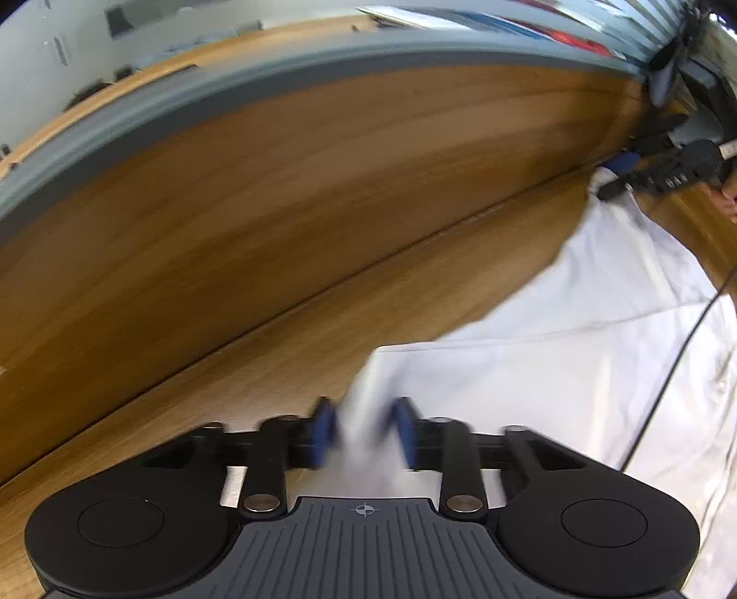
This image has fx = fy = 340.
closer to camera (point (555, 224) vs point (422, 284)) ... point (422, 284)
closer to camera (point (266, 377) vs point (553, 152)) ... point (266, 377)
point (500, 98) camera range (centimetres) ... 17.2
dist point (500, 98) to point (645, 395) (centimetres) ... 22.0
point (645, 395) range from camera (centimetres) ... 18.5
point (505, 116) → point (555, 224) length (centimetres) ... 10.7
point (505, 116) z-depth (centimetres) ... 18.9
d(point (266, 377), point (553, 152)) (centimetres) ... 29.4
